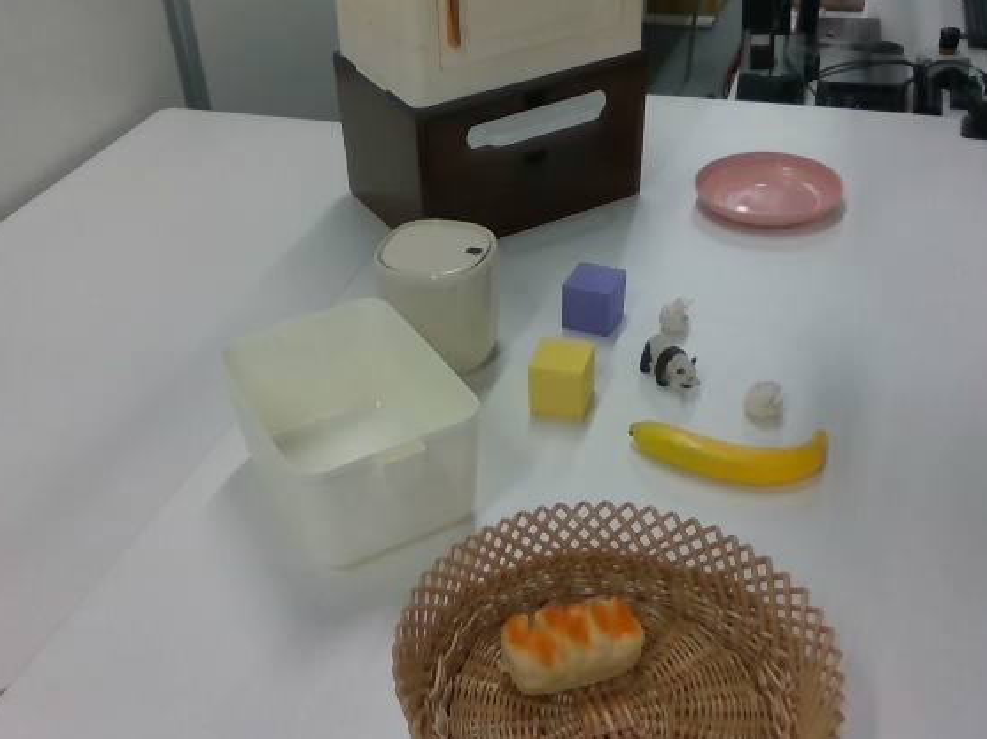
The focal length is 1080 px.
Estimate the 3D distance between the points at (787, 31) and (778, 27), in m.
0.009
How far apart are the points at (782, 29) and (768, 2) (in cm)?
13.3
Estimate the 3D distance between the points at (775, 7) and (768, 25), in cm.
2.8
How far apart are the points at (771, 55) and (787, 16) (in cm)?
9.3
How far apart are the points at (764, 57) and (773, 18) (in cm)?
3.6
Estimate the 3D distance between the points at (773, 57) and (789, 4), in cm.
9.4
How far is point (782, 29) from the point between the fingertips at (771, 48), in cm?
4.3
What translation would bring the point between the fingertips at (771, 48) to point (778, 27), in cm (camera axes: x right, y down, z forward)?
1.6, -3.0, 2.8
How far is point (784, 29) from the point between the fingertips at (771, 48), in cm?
4.4
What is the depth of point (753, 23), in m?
0.970
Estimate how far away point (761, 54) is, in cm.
100.1
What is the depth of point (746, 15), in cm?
96.9
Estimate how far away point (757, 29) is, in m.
0.974
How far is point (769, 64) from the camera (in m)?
1.010
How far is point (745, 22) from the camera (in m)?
0.972
